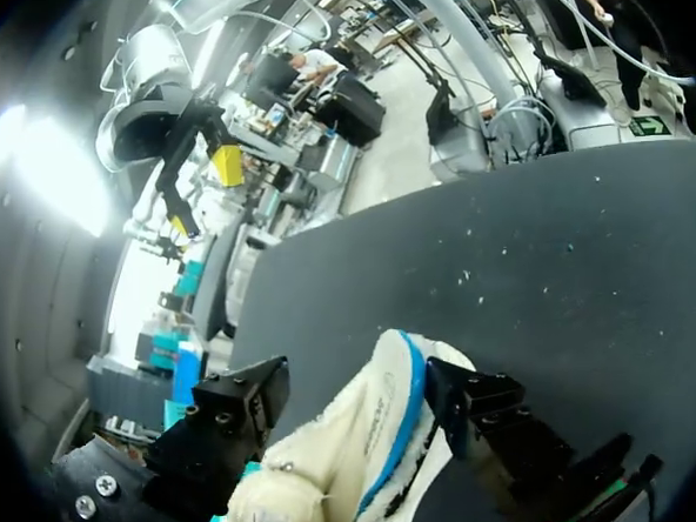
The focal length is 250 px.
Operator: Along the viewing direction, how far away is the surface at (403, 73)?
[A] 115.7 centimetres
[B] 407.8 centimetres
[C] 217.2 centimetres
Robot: [C] 217.2 centimetres
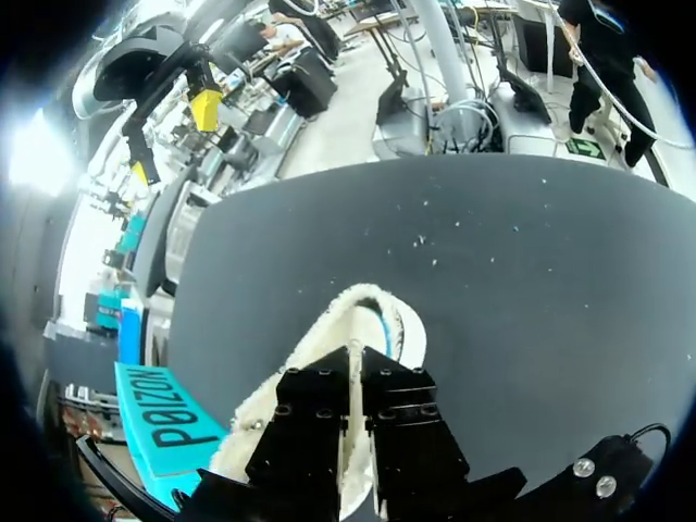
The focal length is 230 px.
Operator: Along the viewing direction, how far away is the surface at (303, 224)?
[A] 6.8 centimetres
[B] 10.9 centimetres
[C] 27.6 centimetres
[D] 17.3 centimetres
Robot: [C] 27.6 centimetres
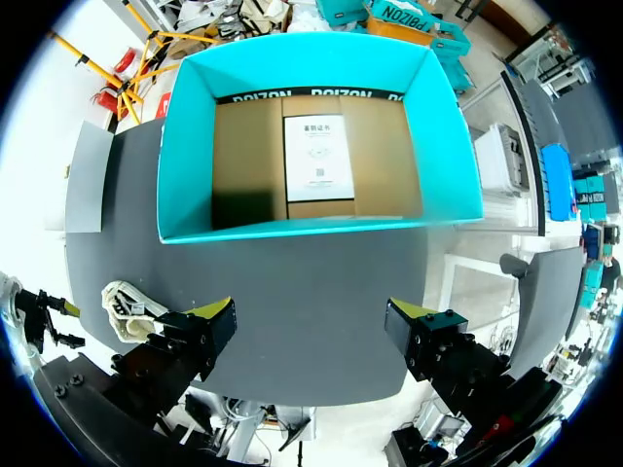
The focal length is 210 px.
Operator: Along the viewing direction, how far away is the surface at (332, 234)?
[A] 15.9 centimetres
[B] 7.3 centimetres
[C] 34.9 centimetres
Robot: [C] 34.9 centimetres
